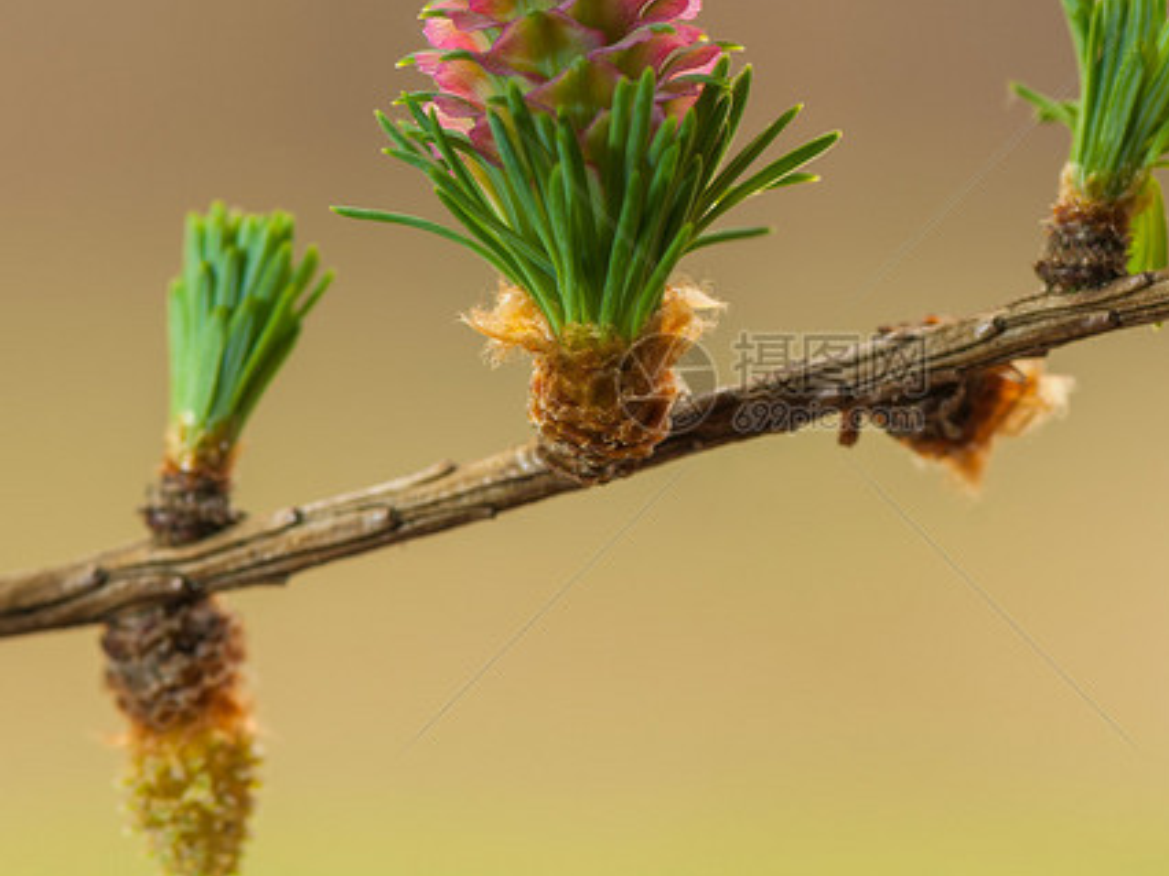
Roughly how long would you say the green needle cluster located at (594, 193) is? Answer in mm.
16

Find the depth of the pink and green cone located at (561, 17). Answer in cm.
7.4

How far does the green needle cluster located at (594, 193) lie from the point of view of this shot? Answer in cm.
7.5

